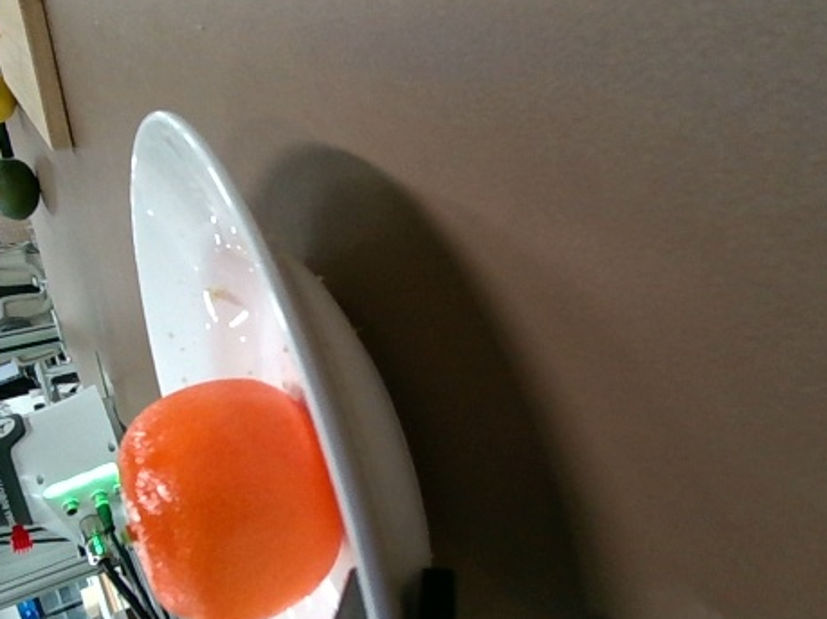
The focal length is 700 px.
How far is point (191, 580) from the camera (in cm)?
17.7
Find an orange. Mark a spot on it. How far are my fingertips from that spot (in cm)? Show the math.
Where the fingertips would meet: at (401, 612), depth ≈ 16.4 cm
Orange: at (233, 510), depth ≈ 17.8 cm
Ahead = object depth − fingertip depth = 17.8 − 16.4 = 1.4 cm
Right of the fingertips ≈ -4.4 cm
Down from the fingertips ≈ -2.1 cm
Straight-line distance = √(ahead² + right² + down²) = √(1.4² + (-4.4)² + (-2.1)²) = 5.1 cm
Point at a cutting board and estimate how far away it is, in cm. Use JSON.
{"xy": [24, 51], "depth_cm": 56.0}
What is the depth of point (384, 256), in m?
0.17
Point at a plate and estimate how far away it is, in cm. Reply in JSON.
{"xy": [233, 310], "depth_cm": 24.3}
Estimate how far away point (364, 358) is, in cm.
15.3
